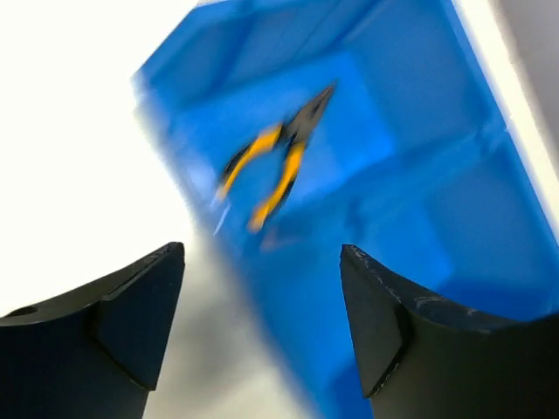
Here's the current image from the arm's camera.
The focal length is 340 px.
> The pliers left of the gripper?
Nope.
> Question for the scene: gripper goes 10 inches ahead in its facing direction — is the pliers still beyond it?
Nope.
